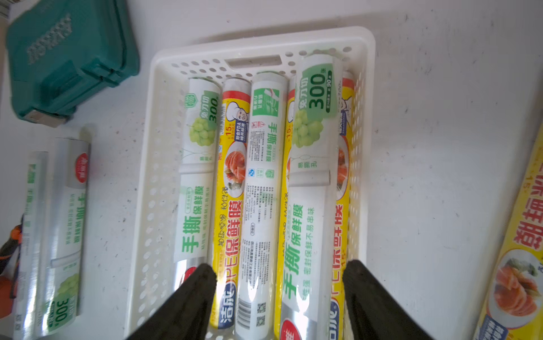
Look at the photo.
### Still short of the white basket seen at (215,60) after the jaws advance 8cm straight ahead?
Yep.

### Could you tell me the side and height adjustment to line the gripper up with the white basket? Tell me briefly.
Roughly 7.1cm left and 9.3cm up.

